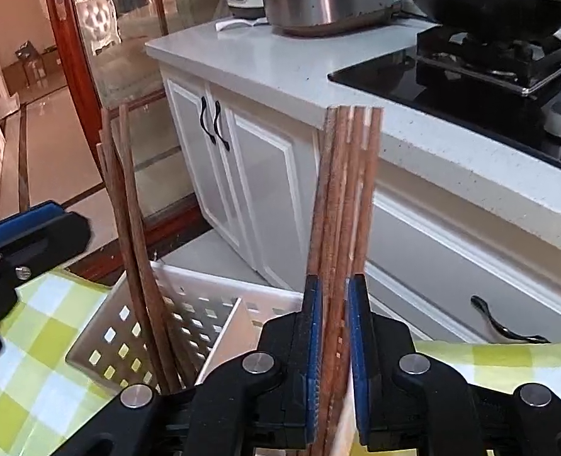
From the camera's point of view, how much farther is point (529, 92) than the white basket at (179, 320)?
~19.3 centimetres
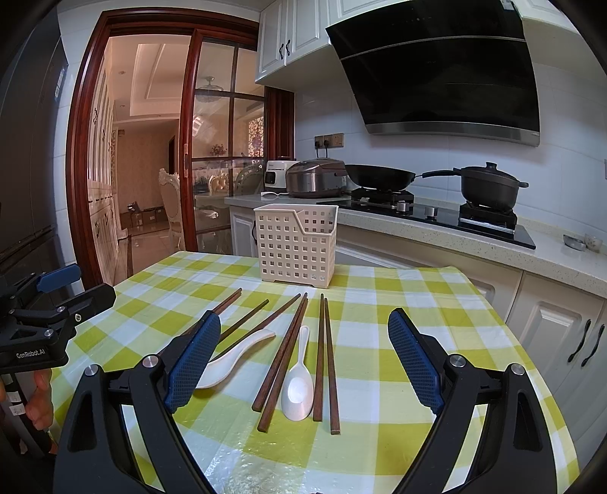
From the camera's point of view, how much farther is point (425, 270) than the cream perforated utensil basket at (296, 246)?
~8.4 centimetres
